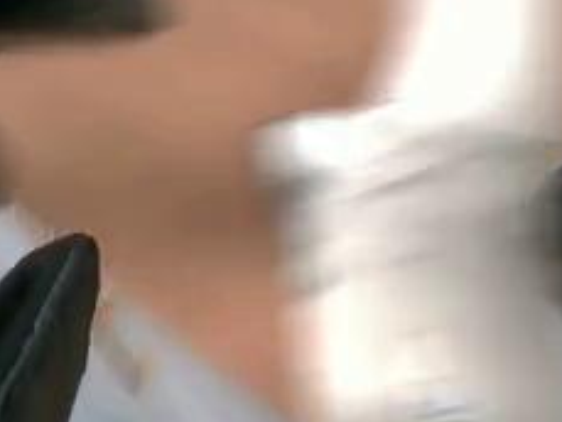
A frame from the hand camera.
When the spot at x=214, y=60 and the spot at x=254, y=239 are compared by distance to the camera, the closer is the spot at x=254, y=239.
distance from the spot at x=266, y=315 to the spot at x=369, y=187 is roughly 44.3 centimeters
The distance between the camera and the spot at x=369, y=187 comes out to 13.8 centimeters.
